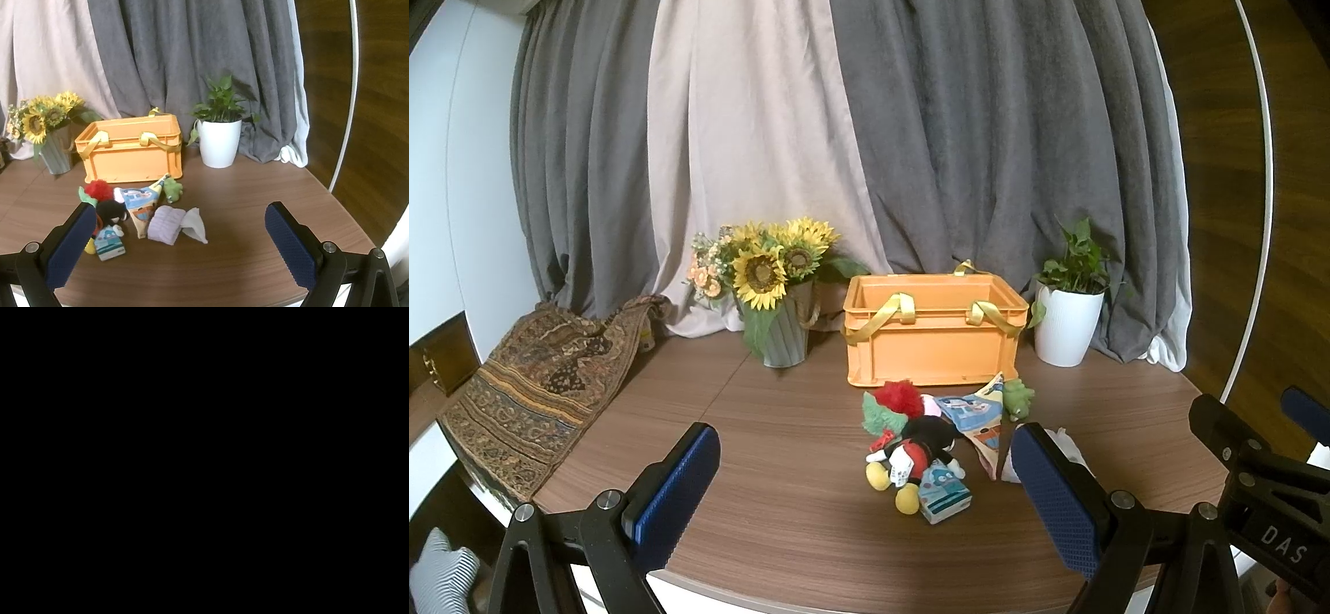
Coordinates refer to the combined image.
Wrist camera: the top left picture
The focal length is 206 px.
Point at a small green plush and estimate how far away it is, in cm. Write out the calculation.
Pixel: (173, 189)
Edges: (168, 177), (176, 201)
Size in pixels = sqrt((176 - 168)^2 + (201 - 177)^2) = 25 px
Actual size: about 6.1 cm
Distance = focal length * actual size / size in pixels = 206 * 6.1 / 25 = 50.3 cm
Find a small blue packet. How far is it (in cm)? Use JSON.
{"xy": [109, 245], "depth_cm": 33.0}
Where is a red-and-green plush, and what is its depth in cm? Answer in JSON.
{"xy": [95, 192], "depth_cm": 42.9}
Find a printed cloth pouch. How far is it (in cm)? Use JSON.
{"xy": [142, 203], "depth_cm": 43.2}
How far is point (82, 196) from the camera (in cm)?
42.8
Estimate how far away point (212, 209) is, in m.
0.46
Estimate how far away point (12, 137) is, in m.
0.47
